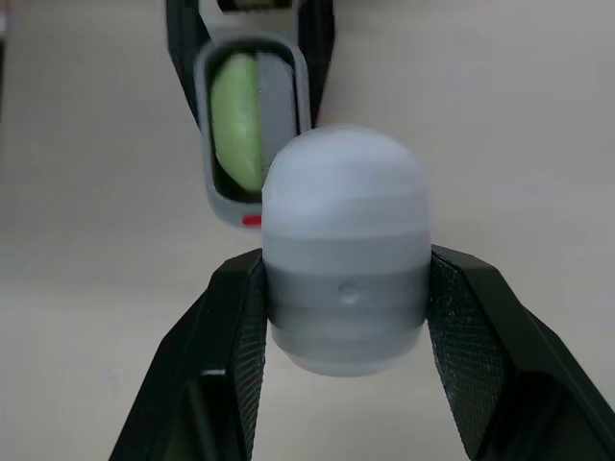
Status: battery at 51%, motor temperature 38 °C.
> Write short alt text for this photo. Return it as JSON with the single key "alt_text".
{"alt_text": "View from a robot gripper looking down at a pale, plain surface"}
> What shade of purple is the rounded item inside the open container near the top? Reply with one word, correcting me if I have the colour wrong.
Green
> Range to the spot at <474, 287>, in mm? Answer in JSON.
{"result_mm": 69}
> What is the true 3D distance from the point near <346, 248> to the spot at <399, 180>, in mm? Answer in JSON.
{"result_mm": 20}
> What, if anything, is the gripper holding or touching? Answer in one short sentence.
It is holding a smooth, rounded, whitish-grey object between its two dark fingers.
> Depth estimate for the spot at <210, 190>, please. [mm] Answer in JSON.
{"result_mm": 126}
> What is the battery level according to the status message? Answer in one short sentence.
The battery is at 51%.
